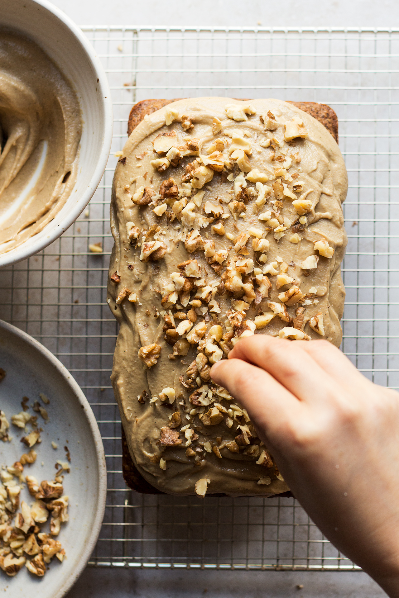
| the frosted loaf cake max extent | 215mm. |
| the frosted loaf cake measured width | 126mm. |
| range to the frosted loaf cake | 336mm. |
